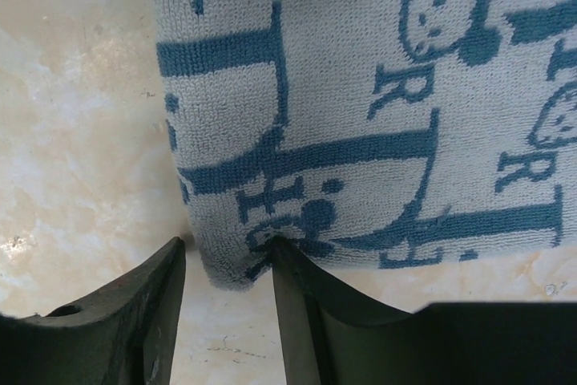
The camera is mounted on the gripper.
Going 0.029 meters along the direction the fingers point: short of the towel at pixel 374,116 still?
no
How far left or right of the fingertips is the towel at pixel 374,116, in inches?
right by 2.0 inches
